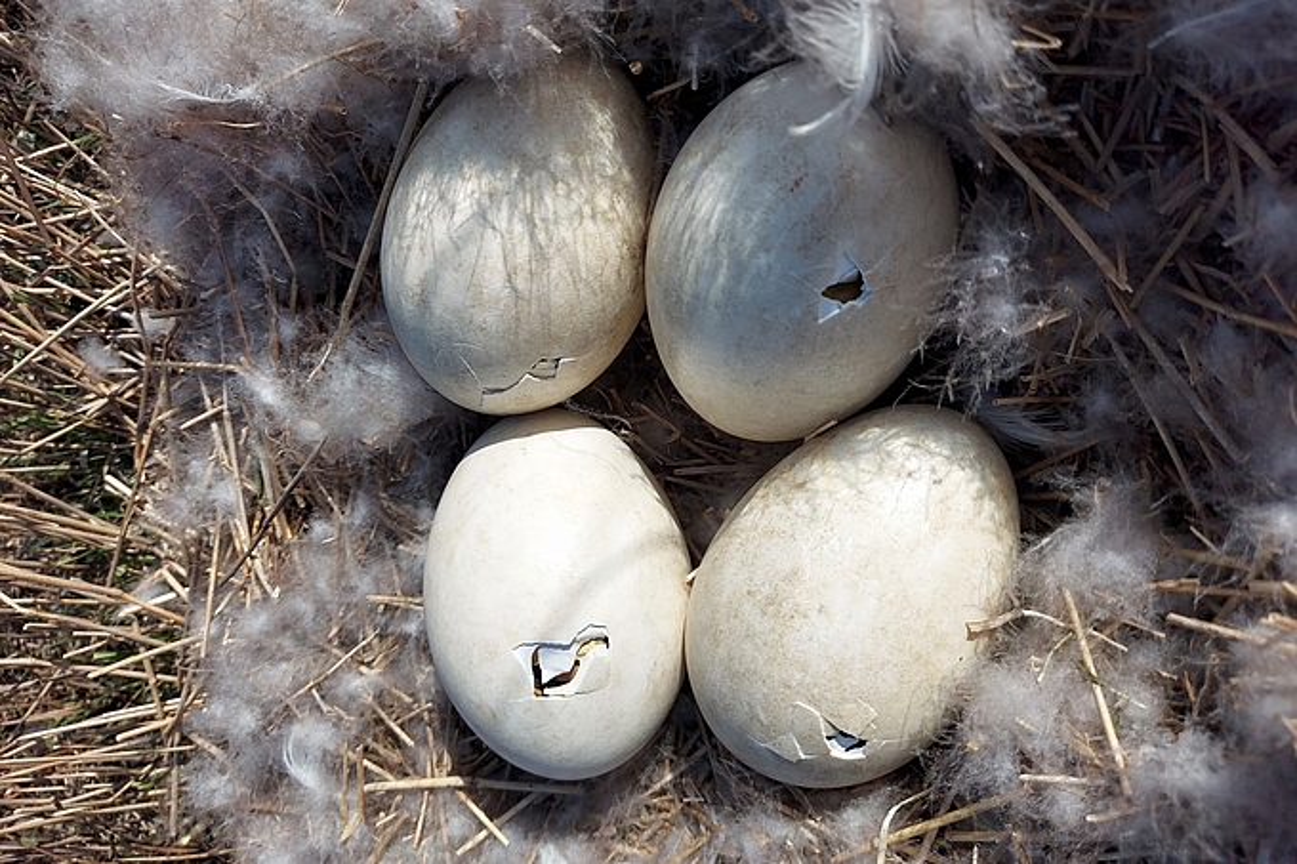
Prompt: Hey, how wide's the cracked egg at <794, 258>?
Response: 6.2 cm

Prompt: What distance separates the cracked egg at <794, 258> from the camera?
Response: 28.1 cm

